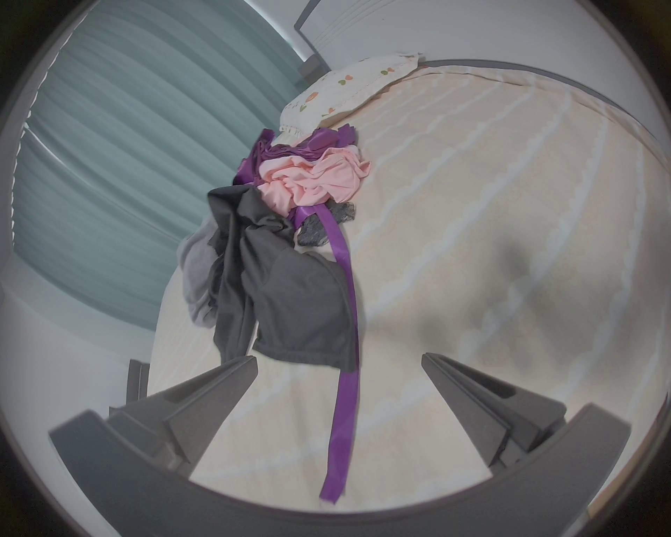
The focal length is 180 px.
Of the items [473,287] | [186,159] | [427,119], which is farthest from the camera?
[186,159]

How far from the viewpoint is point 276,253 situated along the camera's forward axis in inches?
8.33

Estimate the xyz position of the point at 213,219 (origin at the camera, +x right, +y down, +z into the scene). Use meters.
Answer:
(-0.267, -0.107, 0.342)

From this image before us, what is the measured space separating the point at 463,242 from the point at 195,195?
165.6 cm

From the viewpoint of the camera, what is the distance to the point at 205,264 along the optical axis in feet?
1.062

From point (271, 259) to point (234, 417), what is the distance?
0.794ft

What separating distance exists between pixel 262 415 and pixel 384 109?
609mm

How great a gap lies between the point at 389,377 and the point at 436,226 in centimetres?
14.2

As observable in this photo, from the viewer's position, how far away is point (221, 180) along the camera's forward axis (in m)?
1.160

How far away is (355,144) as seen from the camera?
0.307m

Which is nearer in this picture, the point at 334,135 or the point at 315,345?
the point at 315,345

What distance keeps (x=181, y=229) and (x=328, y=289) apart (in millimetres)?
1722

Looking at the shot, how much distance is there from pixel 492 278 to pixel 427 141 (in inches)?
8.47

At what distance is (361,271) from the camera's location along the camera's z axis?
18.8 centimetres

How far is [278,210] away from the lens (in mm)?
285

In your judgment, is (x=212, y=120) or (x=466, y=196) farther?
(x=212, y=120)

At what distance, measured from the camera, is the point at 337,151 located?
262 mm

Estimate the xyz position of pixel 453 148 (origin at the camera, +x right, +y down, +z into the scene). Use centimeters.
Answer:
(15.3, -15.6, 18.2)

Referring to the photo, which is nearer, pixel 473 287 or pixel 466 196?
pixel 473 287

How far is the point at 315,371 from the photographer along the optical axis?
0.168 m

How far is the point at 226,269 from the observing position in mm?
264

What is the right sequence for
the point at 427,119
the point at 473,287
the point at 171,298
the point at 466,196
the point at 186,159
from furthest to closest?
the point at 186,159
the point at 171,298
the point at 427,119
the point at 466,196
the point at 473,287

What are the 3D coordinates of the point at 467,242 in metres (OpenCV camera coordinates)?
(0.116, -0.023, 0.136)
